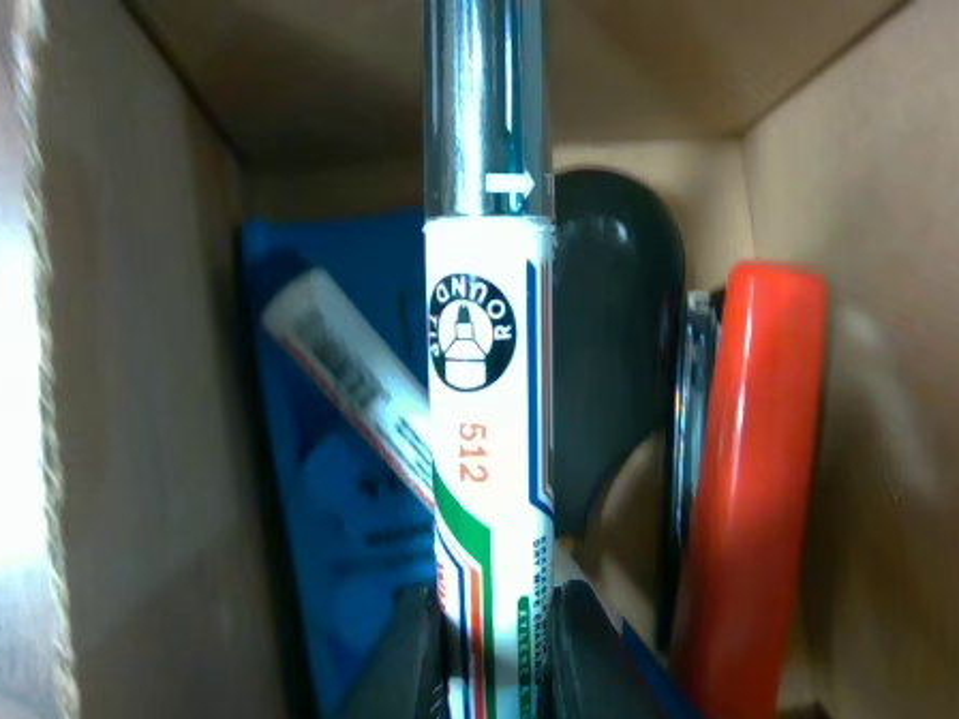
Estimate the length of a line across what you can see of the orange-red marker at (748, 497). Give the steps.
Real span ≈ 2.3 cm
Opposite edges: (699, 491), (807, 505)
Apparent span = sqrt((807 - 699)^2 + (505 - 491)^2) = 109 px
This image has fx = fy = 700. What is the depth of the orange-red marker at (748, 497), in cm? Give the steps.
Distance = focal length * real span / apparent span = 700 * 2.3 / 109 = 14.8 cm
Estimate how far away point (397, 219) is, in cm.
16.1
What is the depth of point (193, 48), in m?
0.112
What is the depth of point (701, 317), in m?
0.155
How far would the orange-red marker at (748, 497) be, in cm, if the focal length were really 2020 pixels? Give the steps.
Distance = focal length * real span / apparent span = 2020 * 2.3 / 109 = 42.6 cm
